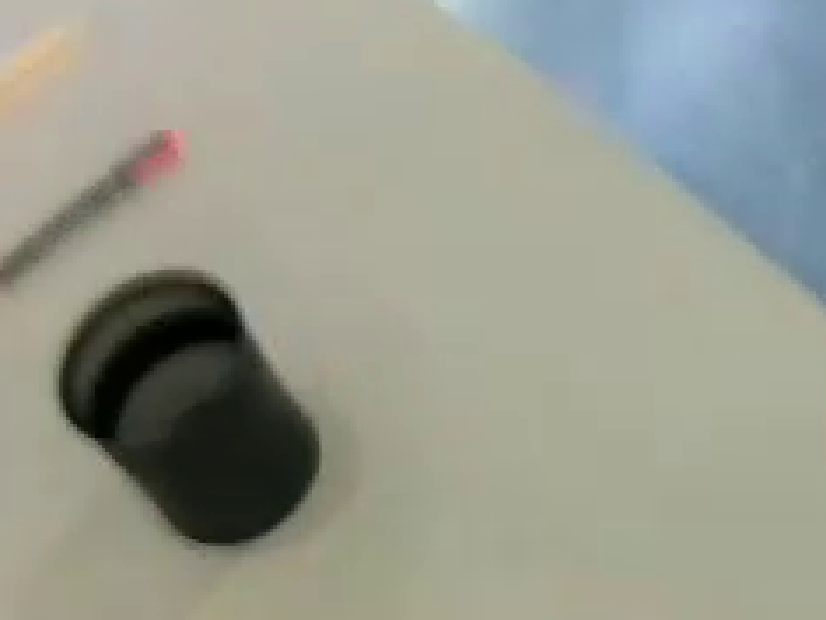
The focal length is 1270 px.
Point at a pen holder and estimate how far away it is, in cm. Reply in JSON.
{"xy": [229, 432], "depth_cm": 49.0}
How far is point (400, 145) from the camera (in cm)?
64.5
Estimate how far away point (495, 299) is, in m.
0.59
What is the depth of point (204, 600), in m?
0.54
